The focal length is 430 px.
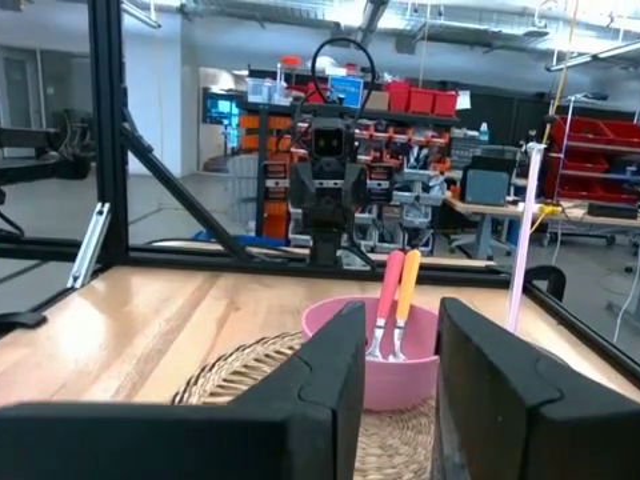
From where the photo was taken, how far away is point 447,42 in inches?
190.55

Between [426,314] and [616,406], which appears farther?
[426,314]

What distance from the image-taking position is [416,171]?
7.401ft

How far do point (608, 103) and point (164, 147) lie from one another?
530.1 centimetres

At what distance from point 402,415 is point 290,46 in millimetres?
5433

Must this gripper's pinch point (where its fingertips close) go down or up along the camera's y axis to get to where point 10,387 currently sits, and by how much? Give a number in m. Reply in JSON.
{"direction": "down", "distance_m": 0.118}

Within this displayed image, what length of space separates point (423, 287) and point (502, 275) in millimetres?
168

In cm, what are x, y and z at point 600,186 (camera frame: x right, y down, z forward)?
(277.2, -53.4, 401.3)

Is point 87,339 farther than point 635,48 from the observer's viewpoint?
No

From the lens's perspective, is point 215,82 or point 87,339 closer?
point 87,339

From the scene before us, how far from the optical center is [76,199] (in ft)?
14.167

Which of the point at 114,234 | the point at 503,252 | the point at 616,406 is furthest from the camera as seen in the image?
the point at 503,252

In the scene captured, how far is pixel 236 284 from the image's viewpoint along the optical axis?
713 mm

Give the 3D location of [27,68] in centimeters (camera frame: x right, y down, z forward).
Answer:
(-324.3, -190.9, 507.0)

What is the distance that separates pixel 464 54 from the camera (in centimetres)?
487.7

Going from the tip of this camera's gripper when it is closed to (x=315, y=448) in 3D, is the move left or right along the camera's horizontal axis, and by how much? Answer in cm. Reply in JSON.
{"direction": "left", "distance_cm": 2.0}

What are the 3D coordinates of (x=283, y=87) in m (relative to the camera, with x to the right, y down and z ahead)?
(-0.228, -0.977, 2.790)

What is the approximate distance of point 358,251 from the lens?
2.583 feet

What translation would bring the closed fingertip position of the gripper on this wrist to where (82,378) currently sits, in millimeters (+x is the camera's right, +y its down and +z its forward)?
(-252, 116, 333)

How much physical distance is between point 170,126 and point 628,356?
5514 mm

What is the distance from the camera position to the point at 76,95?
5094 millimetres

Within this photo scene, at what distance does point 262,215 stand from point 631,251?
4.190m

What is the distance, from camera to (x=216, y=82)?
5287 millimetres

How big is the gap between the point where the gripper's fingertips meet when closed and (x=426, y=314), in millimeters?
362

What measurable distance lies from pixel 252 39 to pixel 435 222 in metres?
3.916

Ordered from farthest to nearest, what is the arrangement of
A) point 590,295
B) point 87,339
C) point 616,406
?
point 590,295 → point 87,339 → point 616,406

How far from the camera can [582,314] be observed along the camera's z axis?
2.838 m
